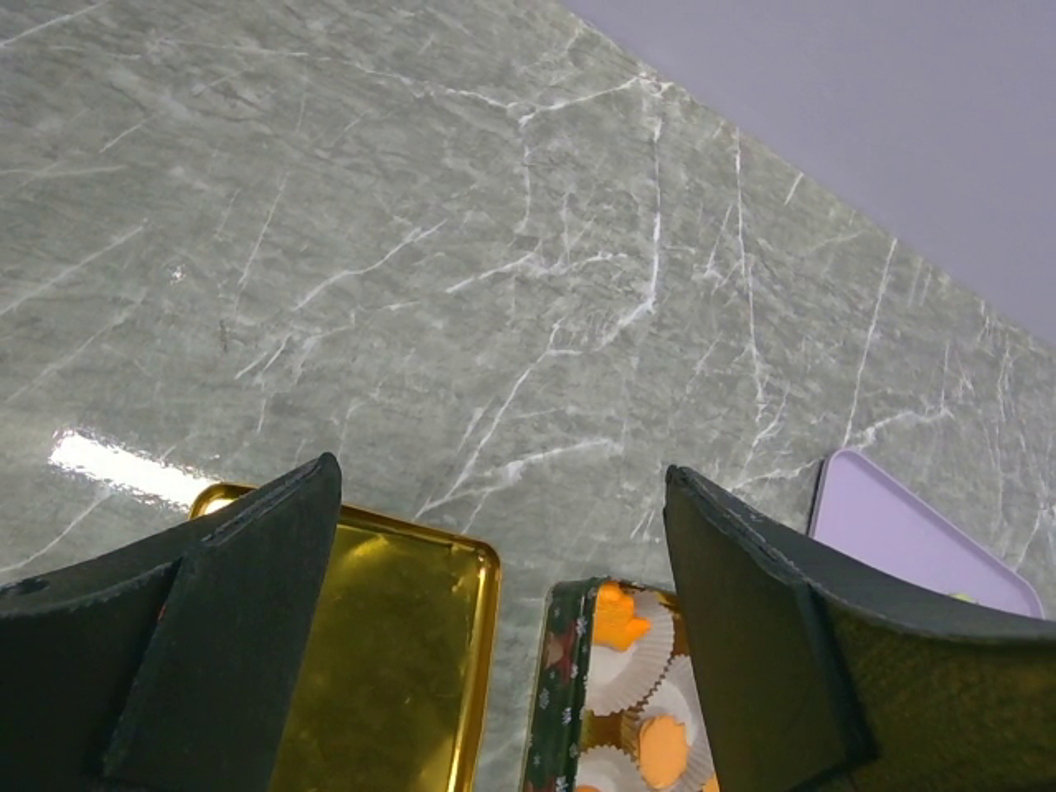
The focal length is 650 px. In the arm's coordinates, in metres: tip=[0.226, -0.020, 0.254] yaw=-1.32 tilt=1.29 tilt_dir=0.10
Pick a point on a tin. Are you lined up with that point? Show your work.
Tin: at (553, 711)
Spot straight below the gripper: (308, 575)
Gap right in the picture ≈ 0.138 m
Gap up in the picture ≈ -0.068 m
Picture right, in the arm's axes = (cos(yaw), sin(yaw)) = (cos(-1.32), sin(-1.32)) = (0.248, -0.969)
Picture up, in the arm's axes = (-sin(yaw), cos(yaw)) = (0.969, 0.248)
Move = gap right * picture right + gap up * picture up = 0.138 * (0.248, -0.969) + (-0.068) * (0.969, 0.248) = (-0.032, -0.151) m
Target = tip + move = (0.226, -0.020) + (-0.032, -0.151) = (0.194, -0.171) m
Length of the move = sqrt((-0.032)^2 + (-0.151)^2) = 0.154 m
Lined up (within 0.02 m)? 0.154 >= 0.02, so no
